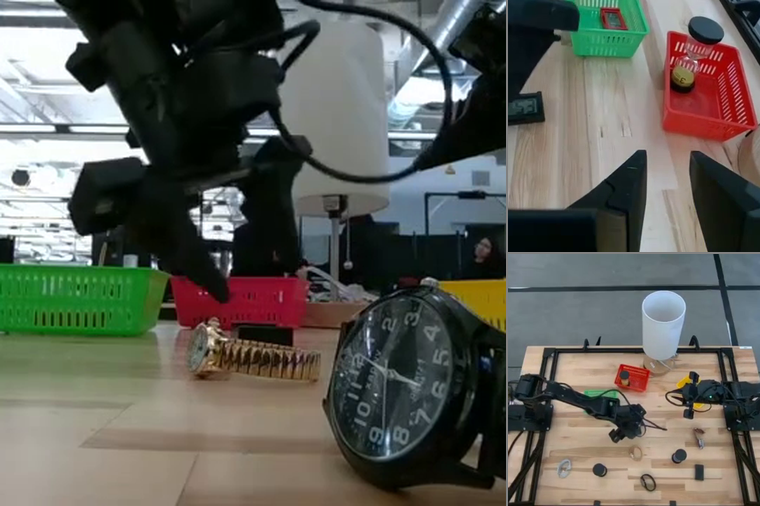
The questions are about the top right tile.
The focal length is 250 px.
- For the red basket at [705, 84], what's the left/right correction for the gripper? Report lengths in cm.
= 8.6 to the right
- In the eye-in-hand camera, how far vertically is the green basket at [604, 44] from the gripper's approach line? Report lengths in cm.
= 3.3 up
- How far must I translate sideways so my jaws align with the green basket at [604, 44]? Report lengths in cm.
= 7.0 to the left
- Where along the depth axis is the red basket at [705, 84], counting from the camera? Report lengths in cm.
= 39.6
